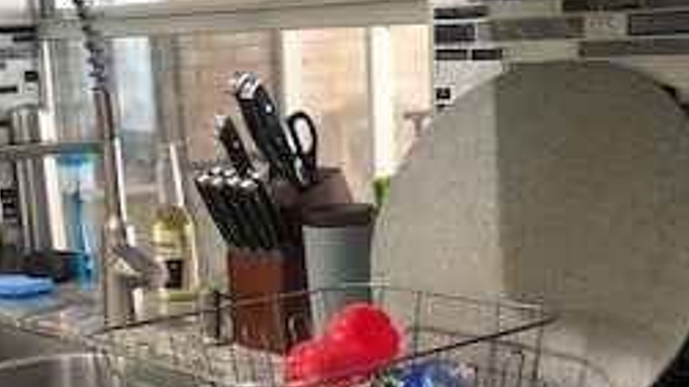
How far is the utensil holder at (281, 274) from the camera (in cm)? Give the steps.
Edge pixels: (322, 167), (262, 349)
Real size ≈ 26.3 cm
Size in the image = √((322 − 262)² + (349 − 167)²) = 192 px
Focal length ≈ 1460 px
Depth = focal length × real size ÷ size in the image = 1460 × 26.3 ÷ 192 = 200.0 cm
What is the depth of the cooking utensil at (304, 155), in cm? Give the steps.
Edge pixels: (298, 110), (314, 186)
Real size ≈ 11.1 cm
Size in the image = √((314 − 298)² + (186 − 110)²) = 78 px
Depth = focal length × real size ÷ size in the image = 1460 × 11.1 ÷ 78 = 207.8 cm
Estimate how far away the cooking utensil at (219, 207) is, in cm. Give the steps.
Edge pixels: (207, 166), (228, 247)
Real size ≈ 11.6 cm
Size in the image = √((228 − 207)² + (247 − 166)²) = 84 px
Depth = focal length × real size ÷ size in the image = 1460 × 11.6 ÷ 84 = 201.6 cm
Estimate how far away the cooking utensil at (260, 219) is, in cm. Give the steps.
Edge pixels: (258, 177), (269, 252)
Real size ≈ 10.2 cm
Size in the image = √((269 − 258)² + (252 − 177)²) = 76 px
Depth = focal length × real size ÷ size in the image = 1460 × 10.2 ÷ 76 = 195.9 cm
